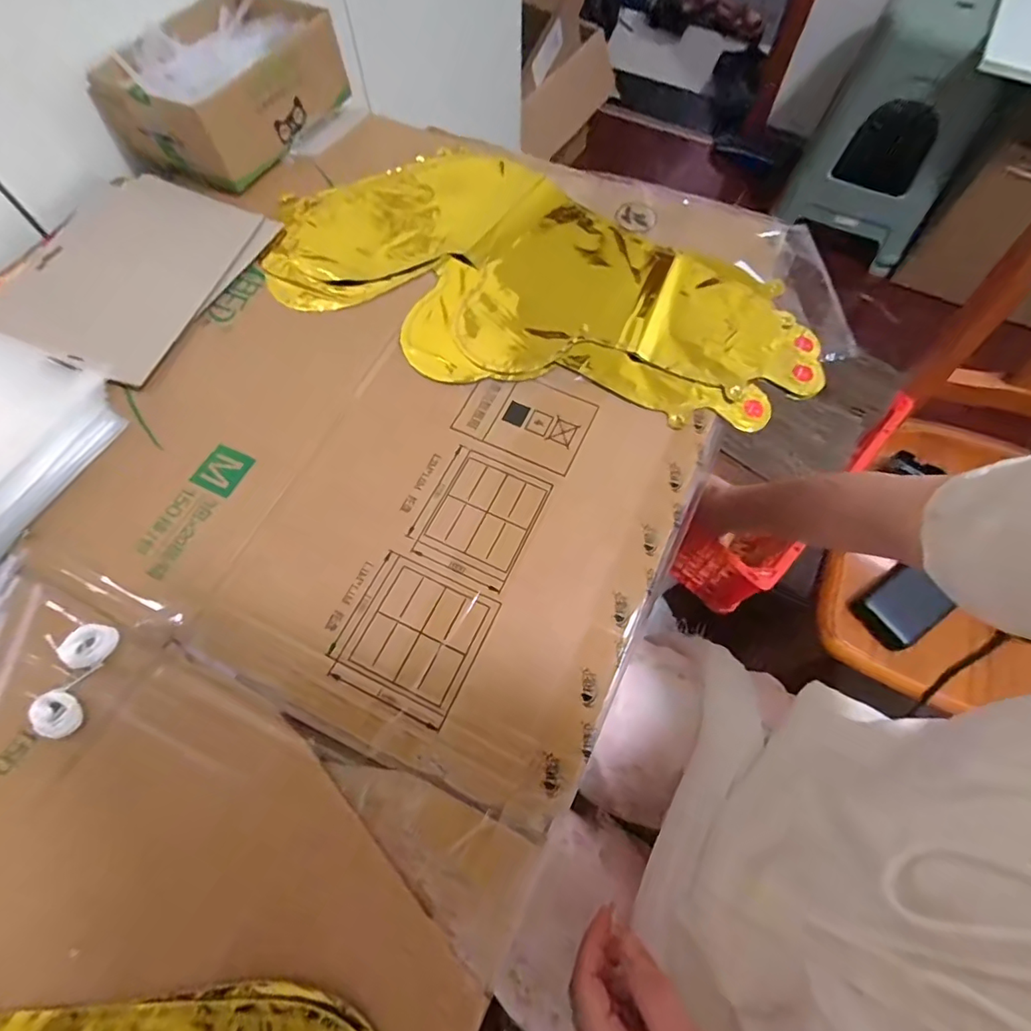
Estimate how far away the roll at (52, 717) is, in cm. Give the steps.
Endpoints: (26, 714), (84, 714)
Real size ≈ 3.2 cm
Size in the image = 84 - 26 = 58 px
Focal length ≈ 520 px
Depth = focal length · real size / size in the image = 520 · 3.2 / 58 = 28.7 cm
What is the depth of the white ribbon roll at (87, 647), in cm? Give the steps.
Endpoints: (57, 647), (117, 647)
Real size ≈ 3.5 cm
Size in the image = 117 - 57 = 60 px
Depth = focal length · real size / size in the image = 520 · 3.5 / 60 = 30.3 cm
